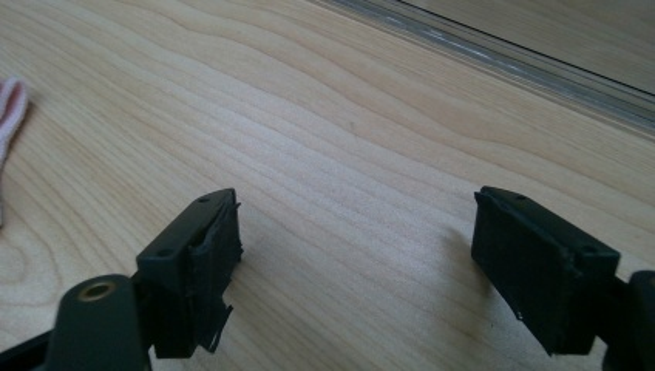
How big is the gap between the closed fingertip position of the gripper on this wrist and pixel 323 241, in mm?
16

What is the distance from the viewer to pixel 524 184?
115 mm

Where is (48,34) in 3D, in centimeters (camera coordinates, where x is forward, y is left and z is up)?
(15.8, 13.2, 7.1)

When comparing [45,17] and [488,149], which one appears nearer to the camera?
[488,149]

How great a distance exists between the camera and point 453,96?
13.5 cm

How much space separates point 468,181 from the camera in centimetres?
11.6

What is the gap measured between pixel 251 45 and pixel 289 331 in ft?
0.402

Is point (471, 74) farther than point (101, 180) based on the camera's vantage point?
Yes

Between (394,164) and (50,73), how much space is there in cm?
15.3

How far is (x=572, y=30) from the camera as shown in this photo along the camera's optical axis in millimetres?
155

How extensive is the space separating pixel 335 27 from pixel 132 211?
118 mm

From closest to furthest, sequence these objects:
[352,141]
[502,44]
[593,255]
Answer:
[593,255] < [352,141] < [502,44]

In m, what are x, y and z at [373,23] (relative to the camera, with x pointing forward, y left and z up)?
(0.159, -0.022, 0.076)

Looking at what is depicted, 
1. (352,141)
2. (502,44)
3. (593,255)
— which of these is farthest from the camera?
(502,44)

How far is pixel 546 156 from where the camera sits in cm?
12.0

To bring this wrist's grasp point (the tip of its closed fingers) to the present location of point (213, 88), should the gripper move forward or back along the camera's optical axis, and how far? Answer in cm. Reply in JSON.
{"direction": "forward", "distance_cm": 2.7}

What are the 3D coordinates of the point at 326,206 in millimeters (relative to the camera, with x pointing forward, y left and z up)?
(112, 0, -7)

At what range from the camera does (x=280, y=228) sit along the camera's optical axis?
10.8 cm

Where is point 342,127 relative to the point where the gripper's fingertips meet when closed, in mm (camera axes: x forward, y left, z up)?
(15, 3, 28)

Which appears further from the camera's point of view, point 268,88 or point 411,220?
point 268,88

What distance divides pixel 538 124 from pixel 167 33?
0.166m

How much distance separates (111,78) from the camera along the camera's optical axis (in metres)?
0.143

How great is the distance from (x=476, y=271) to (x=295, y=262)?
0.179ft

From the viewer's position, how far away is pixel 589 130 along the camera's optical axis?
0.412 feet

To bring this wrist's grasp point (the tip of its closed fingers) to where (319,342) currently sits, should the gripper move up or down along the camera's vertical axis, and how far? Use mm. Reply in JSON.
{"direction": "down", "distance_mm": 36}

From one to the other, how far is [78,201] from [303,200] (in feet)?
0.253

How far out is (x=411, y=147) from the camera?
12.3cm
